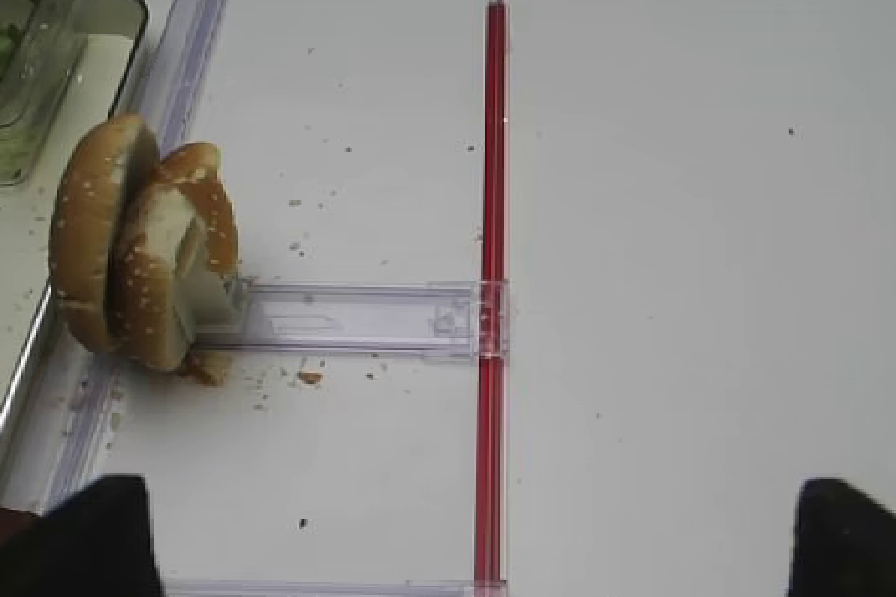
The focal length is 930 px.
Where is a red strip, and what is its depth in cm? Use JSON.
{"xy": [489, 464], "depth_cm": 36.9}
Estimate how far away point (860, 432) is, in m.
0.381
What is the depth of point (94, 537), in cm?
10.1
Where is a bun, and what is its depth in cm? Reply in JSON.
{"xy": [113, 164], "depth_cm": 33.1}
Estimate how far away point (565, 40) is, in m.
0.527
